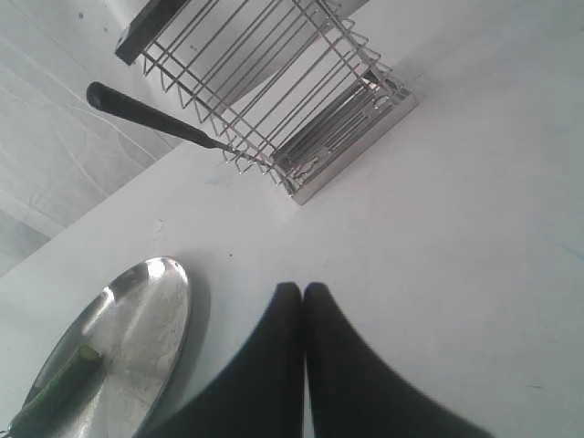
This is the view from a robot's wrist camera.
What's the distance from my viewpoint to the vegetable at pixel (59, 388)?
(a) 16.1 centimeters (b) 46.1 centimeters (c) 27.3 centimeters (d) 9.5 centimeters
b
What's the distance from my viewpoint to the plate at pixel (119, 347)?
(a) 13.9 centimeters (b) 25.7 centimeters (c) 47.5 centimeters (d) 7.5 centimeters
c
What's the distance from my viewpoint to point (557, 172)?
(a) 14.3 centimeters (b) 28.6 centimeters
b
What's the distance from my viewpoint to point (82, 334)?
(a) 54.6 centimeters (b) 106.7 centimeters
a
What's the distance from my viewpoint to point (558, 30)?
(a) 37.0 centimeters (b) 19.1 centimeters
a
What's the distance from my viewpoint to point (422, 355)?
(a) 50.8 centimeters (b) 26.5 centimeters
b
